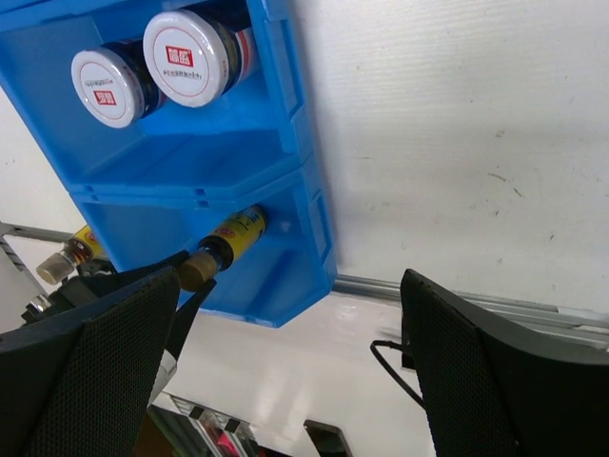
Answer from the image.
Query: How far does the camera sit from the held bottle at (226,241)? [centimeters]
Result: Approximately 34.6 centimeters.
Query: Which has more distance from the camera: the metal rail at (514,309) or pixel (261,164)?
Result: The metal rail at (514,309) is the more distant one.
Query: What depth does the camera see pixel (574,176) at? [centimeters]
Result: I'd say 29.1 centimeters.
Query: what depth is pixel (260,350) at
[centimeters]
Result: That's 64.4 centimeters.
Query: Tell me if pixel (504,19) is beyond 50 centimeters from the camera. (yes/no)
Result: no
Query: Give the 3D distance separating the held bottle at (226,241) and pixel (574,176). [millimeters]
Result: About 295 millimeters apart.
